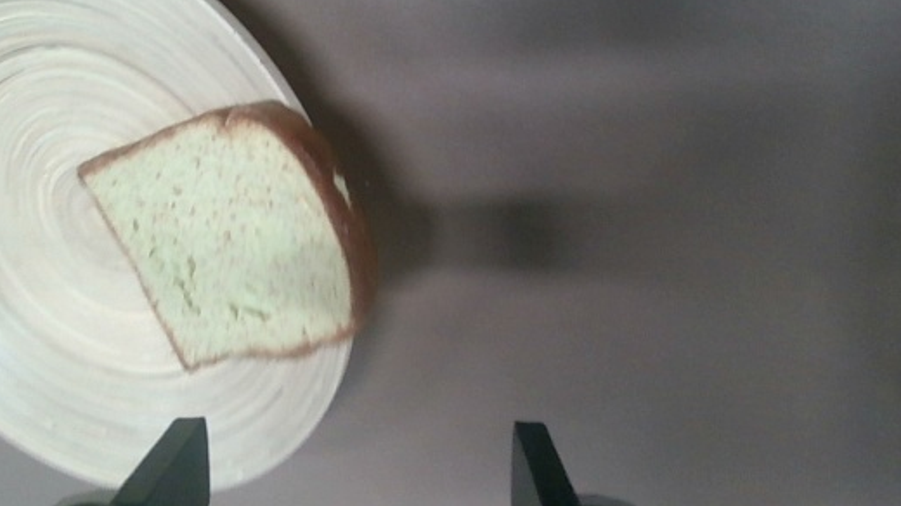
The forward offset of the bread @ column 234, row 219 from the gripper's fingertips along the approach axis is 124 mm.
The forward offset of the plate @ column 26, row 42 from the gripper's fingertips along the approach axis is 167 mm.
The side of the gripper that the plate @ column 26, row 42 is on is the left.
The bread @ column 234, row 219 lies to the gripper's left.
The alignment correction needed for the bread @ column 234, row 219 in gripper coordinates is 62 mm to the left and 40 mm up.
